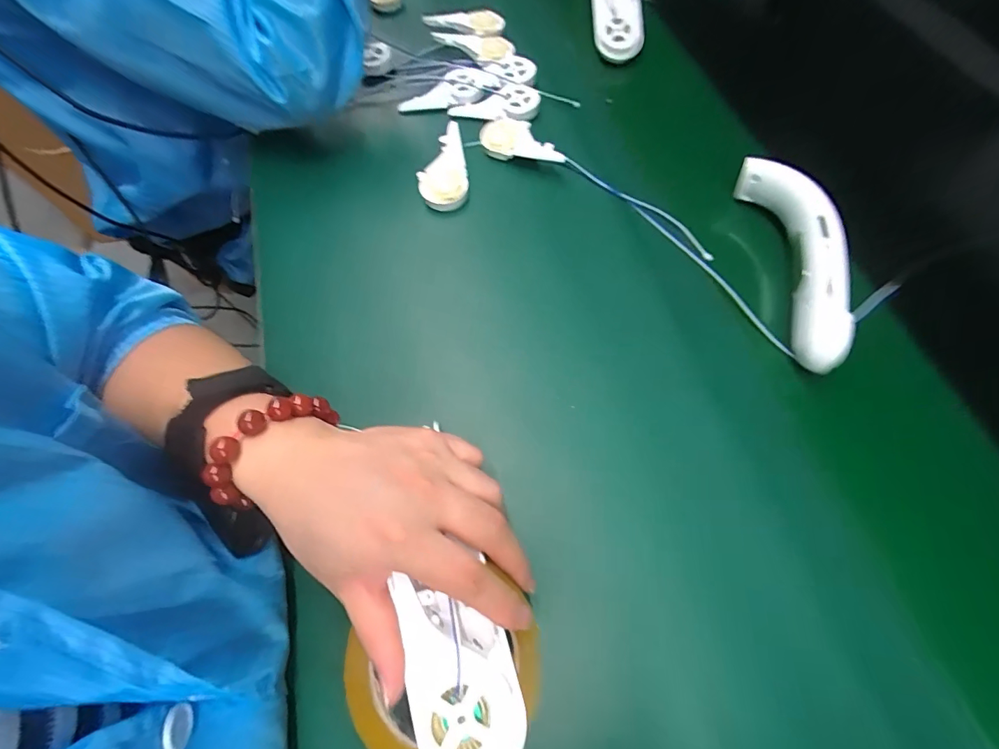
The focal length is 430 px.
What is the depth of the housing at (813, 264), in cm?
35.3
